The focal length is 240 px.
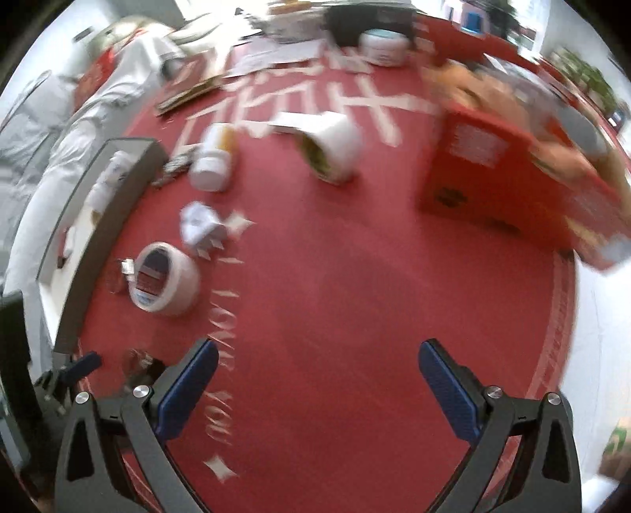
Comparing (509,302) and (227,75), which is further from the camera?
(227,75)

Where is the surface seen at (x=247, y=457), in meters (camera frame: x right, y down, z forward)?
(-0.049, 0.131, 0.127)

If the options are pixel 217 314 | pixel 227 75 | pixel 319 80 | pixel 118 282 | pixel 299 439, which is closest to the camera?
pixel 299 439

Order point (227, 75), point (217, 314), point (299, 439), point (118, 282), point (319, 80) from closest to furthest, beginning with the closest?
point (299, 439) → point (217, 314) → point (118, 282) → point (319, 80) → point (227, 75)

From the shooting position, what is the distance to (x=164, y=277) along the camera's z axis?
171 millimetres

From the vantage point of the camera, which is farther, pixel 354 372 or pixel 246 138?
pixel 246 138

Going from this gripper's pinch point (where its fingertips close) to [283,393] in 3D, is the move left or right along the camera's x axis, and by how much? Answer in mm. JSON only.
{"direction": "left", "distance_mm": 23}

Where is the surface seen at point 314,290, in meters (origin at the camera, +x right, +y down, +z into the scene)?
(-0.002, 0.013, 0.158)

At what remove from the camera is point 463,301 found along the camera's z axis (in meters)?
0.141

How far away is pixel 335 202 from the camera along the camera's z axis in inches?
6.91

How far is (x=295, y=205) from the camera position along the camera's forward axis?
0.180 meters

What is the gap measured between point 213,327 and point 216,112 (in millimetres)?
265

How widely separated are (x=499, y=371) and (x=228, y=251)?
0.216m

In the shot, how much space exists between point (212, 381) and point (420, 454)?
0.151 m

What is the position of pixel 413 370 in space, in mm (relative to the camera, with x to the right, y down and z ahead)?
(59, 62, 133)

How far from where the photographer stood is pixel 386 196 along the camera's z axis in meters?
0.172

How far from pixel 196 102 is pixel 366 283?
14.12 inches

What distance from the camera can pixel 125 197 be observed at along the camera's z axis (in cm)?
18.8

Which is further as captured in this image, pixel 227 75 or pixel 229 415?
pixel 227 75

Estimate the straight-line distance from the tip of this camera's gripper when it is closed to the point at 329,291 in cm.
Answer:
3.6

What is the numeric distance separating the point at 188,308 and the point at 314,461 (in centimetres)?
14.2

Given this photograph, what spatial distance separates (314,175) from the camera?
186 mm

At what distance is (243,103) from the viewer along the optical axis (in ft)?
0.796

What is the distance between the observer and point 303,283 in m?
0.160

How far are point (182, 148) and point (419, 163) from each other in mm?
260

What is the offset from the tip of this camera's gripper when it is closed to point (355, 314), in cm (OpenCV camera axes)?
(2.2, -0.9, 2.0)

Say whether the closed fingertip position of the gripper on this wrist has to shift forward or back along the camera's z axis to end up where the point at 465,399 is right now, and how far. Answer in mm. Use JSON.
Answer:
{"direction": "back", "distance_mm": 67}
